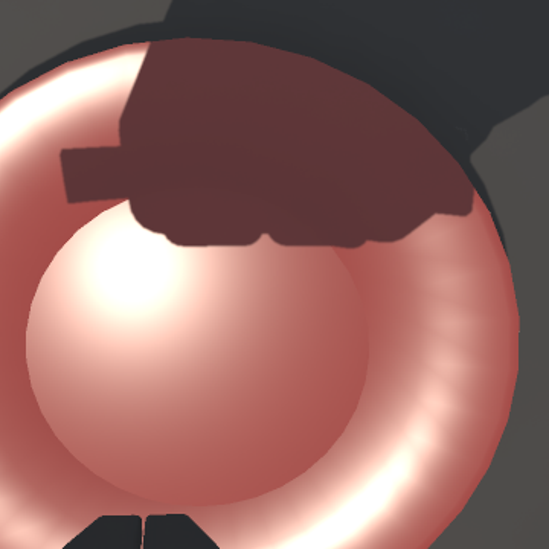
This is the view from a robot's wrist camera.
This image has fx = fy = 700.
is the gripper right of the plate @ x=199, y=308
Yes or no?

No

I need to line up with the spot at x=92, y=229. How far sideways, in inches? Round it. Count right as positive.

-1

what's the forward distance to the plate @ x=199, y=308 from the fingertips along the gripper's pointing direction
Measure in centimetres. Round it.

11

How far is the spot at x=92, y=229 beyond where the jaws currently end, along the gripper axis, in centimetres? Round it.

11

